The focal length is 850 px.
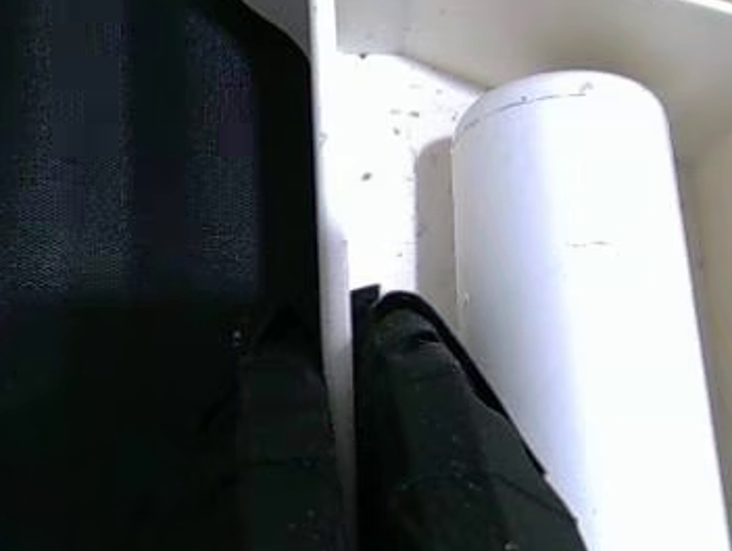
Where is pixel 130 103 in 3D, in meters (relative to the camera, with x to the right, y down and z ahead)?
(-0.036, -0.026, 0.126)

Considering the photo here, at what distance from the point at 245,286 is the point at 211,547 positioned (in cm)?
6.2

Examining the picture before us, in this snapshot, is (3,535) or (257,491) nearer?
(257,491)

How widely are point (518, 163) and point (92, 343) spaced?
64 millimetres

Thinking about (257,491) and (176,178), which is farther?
(176,178)

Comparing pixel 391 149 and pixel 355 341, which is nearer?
pixel 355 341

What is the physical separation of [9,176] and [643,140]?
0.090 meters

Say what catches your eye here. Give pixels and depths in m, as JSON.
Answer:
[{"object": "short white tube", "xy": [568, 280], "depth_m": 0.111}]

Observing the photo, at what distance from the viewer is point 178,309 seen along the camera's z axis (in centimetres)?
11.9

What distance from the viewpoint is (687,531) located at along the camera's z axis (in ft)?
0.344

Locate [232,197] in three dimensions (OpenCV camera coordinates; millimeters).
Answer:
(-20, -12, 123)

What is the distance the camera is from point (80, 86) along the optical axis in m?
0.126

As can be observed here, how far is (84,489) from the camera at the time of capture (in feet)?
0.367

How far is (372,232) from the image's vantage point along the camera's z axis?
0.440ft

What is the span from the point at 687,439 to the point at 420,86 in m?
0.067

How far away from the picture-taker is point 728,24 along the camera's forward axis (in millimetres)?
122

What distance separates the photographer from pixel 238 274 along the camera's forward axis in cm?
12.0

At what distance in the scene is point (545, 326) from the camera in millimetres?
109
